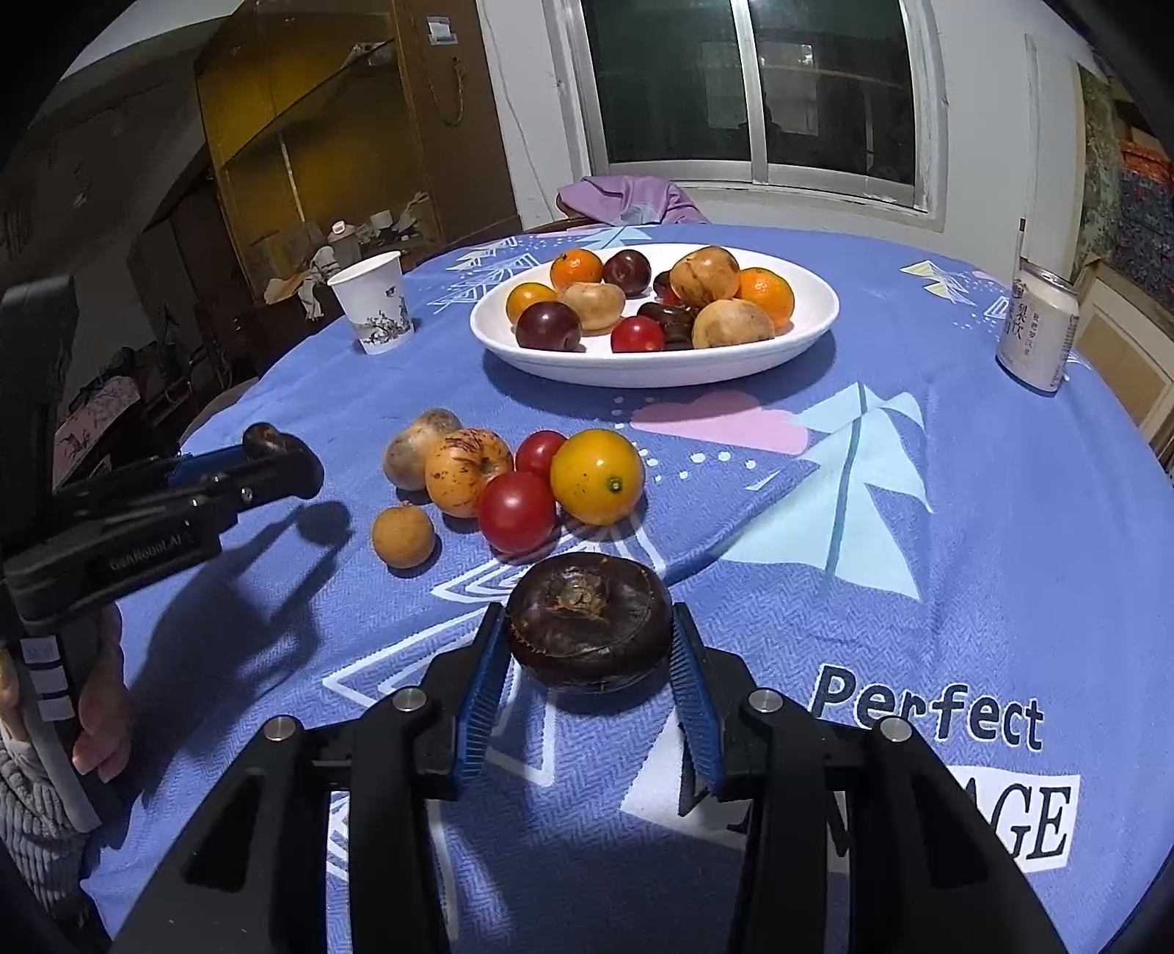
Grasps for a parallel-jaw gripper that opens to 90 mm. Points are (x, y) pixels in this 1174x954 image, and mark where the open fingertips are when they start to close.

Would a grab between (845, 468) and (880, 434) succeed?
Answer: No

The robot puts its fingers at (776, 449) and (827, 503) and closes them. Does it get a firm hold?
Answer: No

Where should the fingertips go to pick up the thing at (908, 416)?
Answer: [[847, 397], [949, 468]]

